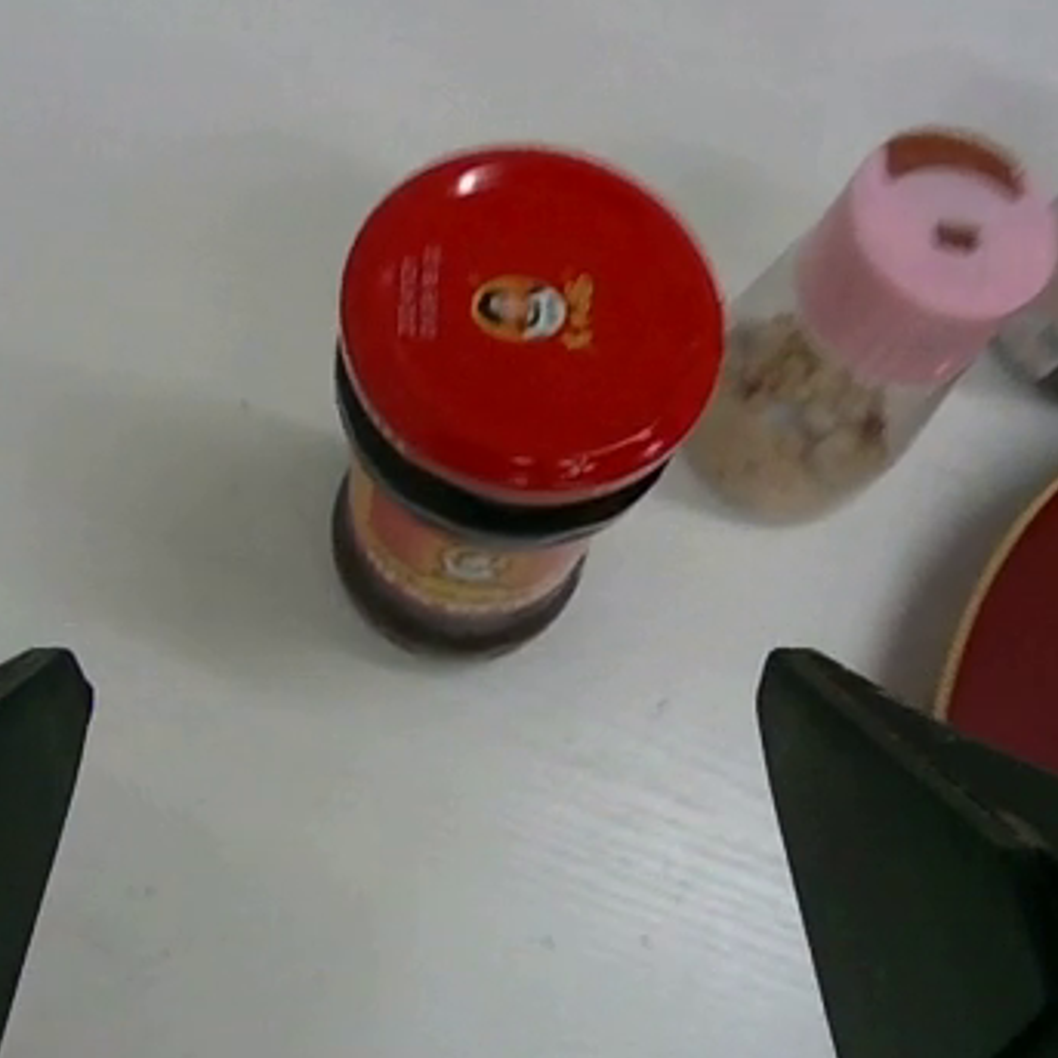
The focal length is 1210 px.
Prompt: Edge to edge, how wide is the pink-capped shaker? Round it.
Response: 2 inches

Prompt: How long do you think the pink-capped shaker is? Round it.
Response: 4 inches

Prompt: Can you tell me which is farther away, the red-capped jar or the pink-capped shaker?
Response: the pink-capped shaker

